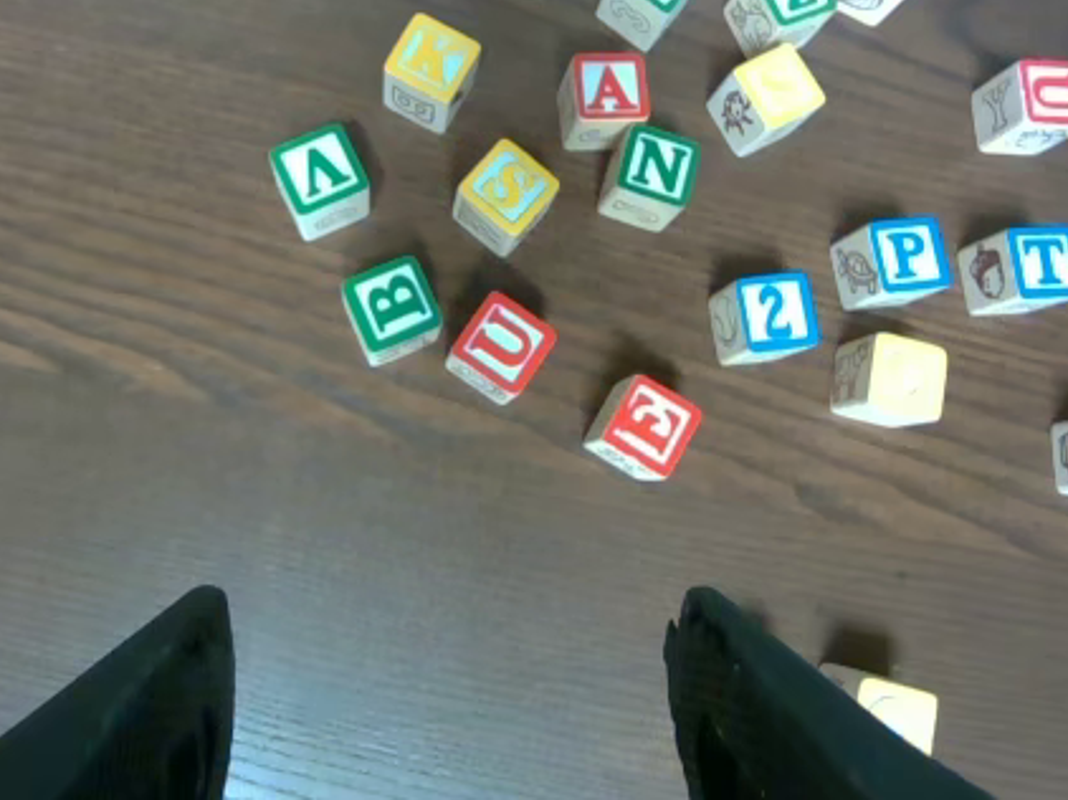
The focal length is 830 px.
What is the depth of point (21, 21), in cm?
34.7
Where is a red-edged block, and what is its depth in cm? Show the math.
Position in the image: (507, 340)
Edges: (476, 386), (527, 310)
Apparent span = sqrt((527 - 476)^2 + (386 - 310)^2) = 92 px
Real span: about 3.4 cm
Distance = focal length * real span / apparent span = 830 * 3.4 / 92 = 30.7 cm
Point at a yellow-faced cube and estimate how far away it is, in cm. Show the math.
Position in the image: (889, 368)
Edges: (884, 426), (894, 336)
Apparent span = sqrt((894 - 884)^2 + (426 - 336)^2) = 91 px
Real span: about 3.6 cm
Distance = focal length * real span / apparent span = 830 * 3.6 / 91 = 32.8 cm
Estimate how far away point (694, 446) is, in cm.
33.6
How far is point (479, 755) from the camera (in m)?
0.306
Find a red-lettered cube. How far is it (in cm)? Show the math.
Position in the image: (603, 100)
Edges: (603, 54), (603, 148)
Apparent span = 148 - 54 = 94 px
Real span: about 3.7 cm
Distance = focal length * real span / apparent span = 830 * 3.7 / 94 = 32.7 cm
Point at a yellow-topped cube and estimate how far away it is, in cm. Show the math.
Position in the image: (428, 69)
Edges: (405, 117), (452, 30)
Apparent span = sqrt((452 - 405)^2 + (117 - 30)^2) = 99 px
Real span: about 3.9 cm
Distance = focal length * real span / apparent span = 830 * 3.9 / 99 = 32.7 cm
